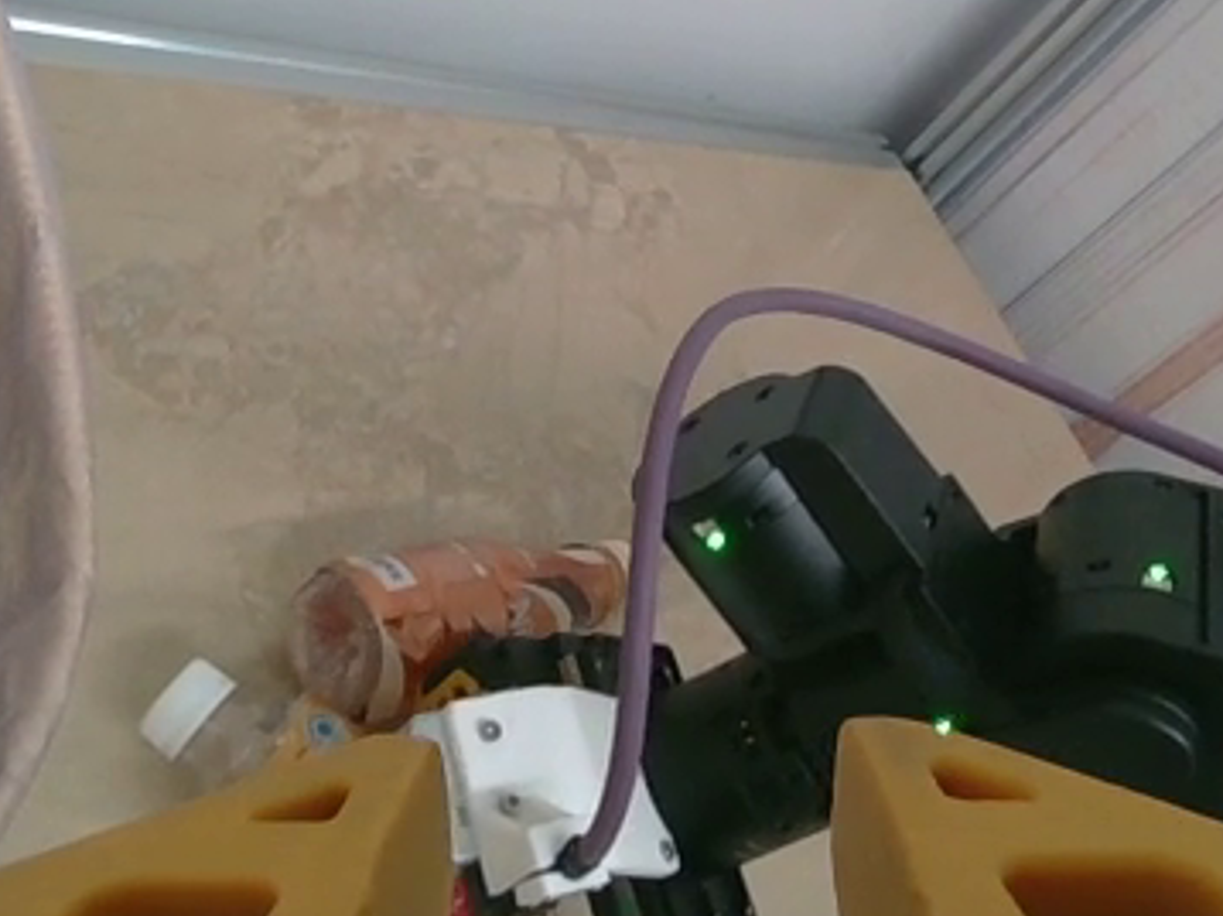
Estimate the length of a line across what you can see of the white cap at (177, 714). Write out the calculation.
Actual span ≈ 3.1 cm
Opposite edges: (153, 742), (216, 671)
Apparent span = √((216 - 153)² + (742 - 671)²) = 95 px
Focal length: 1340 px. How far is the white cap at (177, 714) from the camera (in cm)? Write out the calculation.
Distance = focal length × actual span / apparent span = 1340 × 3.1 / 95 = 43.7 cm
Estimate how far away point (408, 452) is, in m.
0.591
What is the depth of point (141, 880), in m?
0.071
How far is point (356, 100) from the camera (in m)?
0.722
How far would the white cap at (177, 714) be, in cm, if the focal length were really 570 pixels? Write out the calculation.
Distance = focal length × actual span / apparent span = 570 × 3.1 / 95 = 18.6 cm
